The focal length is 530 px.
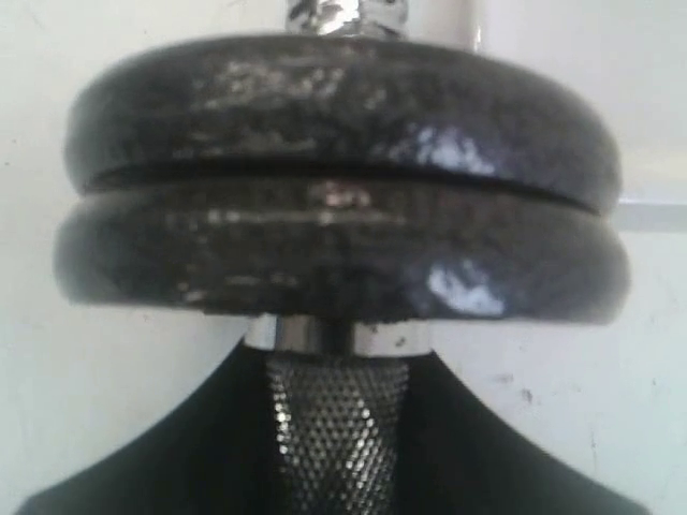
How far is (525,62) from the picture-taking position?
0.564 ft

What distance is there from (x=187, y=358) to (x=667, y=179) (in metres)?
0.153

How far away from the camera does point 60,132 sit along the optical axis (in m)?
0.145

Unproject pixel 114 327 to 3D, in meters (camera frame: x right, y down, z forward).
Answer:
(-0.058, 0.024, 0.136)

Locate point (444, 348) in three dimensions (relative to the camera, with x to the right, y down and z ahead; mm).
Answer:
(29, 32, 149)

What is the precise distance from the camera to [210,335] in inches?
5.48

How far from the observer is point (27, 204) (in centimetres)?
13.9

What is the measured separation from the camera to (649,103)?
174mm

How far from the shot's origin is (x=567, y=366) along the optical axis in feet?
0.498

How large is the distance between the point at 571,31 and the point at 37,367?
0.186 m

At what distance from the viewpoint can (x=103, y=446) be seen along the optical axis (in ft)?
0.424

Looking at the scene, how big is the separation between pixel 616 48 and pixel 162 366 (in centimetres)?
17.2

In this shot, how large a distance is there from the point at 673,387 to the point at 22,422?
0.174 meters

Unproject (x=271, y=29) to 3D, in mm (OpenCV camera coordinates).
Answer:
(-22, -63, 162)

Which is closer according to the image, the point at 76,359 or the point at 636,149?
the point at 76,359

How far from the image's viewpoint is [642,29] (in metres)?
0.181

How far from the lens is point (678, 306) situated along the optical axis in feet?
0.522

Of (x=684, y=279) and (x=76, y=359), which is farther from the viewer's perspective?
(x=684, y=279)

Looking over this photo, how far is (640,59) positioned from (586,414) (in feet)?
0.382

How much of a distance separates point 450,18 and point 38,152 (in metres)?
0.129
